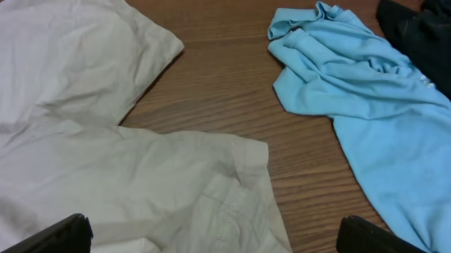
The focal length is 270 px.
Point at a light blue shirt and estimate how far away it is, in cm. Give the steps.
Position in the image: (348, 79)
Opposite edges: (351, 166), (437, 90)
Apparent size = √((437 − 351)² + (166 − 90)²) = 115 px
Actual size ≈ 13.8 cm
Depth = focal length × actual size ÷ apparent size = 270 × 13.8 ÷ 115 = 32.4 cm
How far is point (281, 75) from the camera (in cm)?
36.4
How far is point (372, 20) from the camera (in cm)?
41.9
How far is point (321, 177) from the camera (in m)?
0.32
